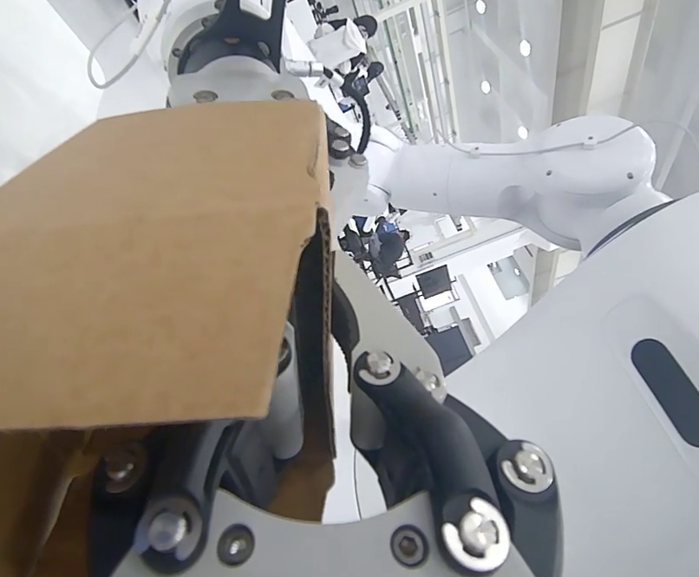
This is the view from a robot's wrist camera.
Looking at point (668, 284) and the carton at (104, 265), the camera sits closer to the carton at (104, 265).
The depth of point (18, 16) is 36 centimetres.
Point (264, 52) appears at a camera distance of 23 centimetres.
